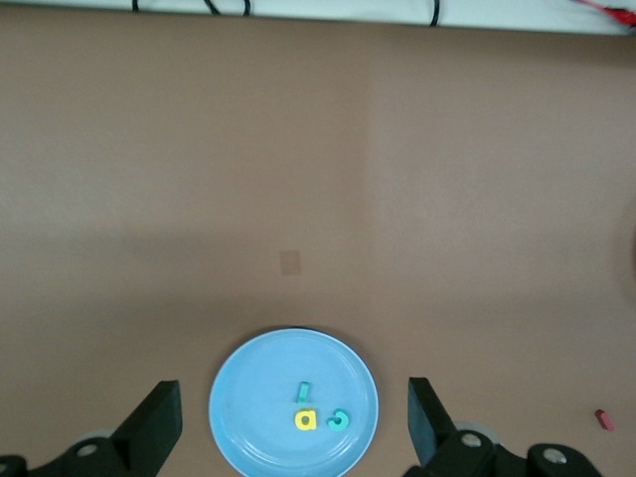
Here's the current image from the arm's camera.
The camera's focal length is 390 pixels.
Operator: please estimate depth for the spot at column 427, row 75
Use mm. Reply in plain English.
Robot: The camera is 457 millimeters from the spot at column 427, row 75.
Operator: Next, the distance between the spot at column 427, row 75 and the spot at column 396, row 294. Use mm. Reply in plain English.
Robot: I'd say 267 millimeters.
Operator: Give me the range from the camera to the spot at column 326, row 335. Use mm. Reply in plain English.
Robot: About 451 millimeters from the camera.
Operator: Given 900 millimeters, is the spot at column 396, row 294 nearer the camera than that? Write 1 for yes and 0 for no.
Robot: 1
Operator: Estimate the distance between the camera and the spot at column 534, row 307. Use mm. Reply in plain English.
Robot: Roughly 483 millimeters from the viewpoint.
Operator: what's the real distance the spot at column 33, row 332 to the spot at column 606, row 384
Use mm. Reply in plain English.
Robot: Best guess: 721 millimeters.
